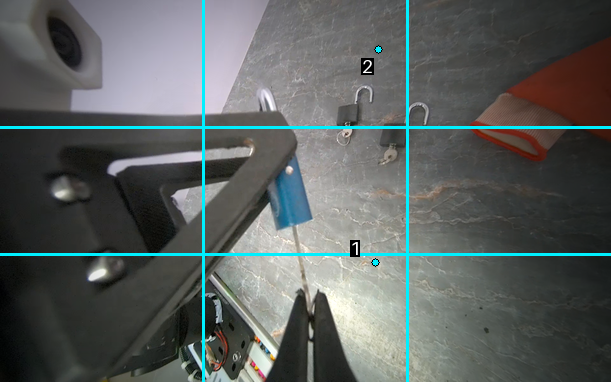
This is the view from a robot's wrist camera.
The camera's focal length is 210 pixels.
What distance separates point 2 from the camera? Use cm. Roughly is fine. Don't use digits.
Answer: thirty-four centimetres
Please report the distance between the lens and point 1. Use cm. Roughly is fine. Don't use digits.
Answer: twenty-seven centimetres
